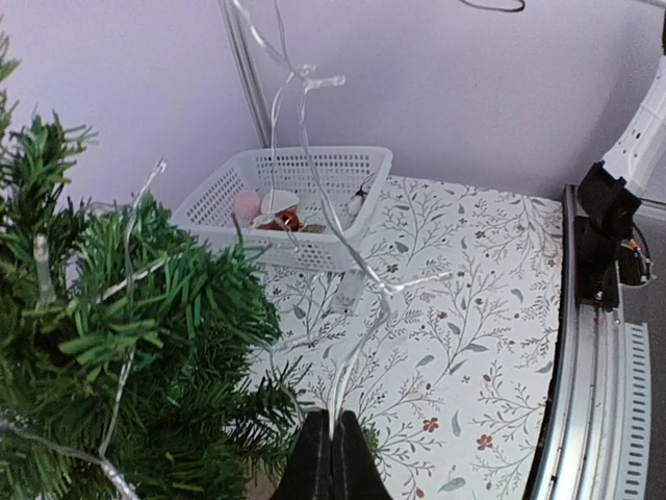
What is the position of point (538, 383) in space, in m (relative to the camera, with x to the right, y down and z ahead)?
(0.242, 0.160, 0.342)

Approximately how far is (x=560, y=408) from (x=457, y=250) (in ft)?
0.954

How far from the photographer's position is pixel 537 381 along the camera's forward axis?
0.344 meters

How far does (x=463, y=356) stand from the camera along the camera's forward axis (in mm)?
397

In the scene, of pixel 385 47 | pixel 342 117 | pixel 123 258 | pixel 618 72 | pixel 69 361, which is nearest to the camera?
pixel 69 361

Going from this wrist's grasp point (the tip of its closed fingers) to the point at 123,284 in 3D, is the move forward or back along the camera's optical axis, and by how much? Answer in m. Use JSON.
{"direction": "forward", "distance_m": 0.028}

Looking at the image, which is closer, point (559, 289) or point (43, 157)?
point (43, 157)

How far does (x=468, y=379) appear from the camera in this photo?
0.372 meters

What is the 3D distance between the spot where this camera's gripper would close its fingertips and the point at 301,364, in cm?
35.9

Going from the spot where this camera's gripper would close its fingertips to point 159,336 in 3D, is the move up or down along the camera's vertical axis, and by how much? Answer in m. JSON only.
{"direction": "up", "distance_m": 0.020}

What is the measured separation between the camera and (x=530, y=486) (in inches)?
10.21

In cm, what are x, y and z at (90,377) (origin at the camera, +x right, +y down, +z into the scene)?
(-7.4, 4.1, 8.7)

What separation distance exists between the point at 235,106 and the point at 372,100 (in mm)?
338

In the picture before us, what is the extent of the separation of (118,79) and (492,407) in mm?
778

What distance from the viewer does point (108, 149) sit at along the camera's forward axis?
0.554m

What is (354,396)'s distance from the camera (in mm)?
387

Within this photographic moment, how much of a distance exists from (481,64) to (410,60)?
0.139 meters

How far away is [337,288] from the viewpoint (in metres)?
0.522

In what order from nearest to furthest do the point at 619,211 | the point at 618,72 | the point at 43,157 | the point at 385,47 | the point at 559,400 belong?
1. the point at 43,157
2. the point at 559,400
3. the point at 619,211
4. the point at 618,72
5. the point at 385,47

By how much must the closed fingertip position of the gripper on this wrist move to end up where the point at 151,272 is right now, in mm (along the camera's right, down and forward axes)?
(-73, -41, 38)

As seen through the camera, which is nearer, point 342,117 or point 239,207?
point 239,207

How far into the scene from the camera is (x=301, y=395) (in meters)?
0.402

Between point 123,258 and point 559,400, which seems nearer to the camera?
point 123,258

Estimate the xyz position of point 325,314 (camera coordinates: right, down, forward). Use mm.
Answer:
(-7, 96, 493)

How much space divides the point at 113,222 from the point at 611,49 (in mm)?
719

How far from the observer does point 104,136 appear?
54.0 centimetres

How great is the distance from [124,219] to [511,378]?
1.344ft
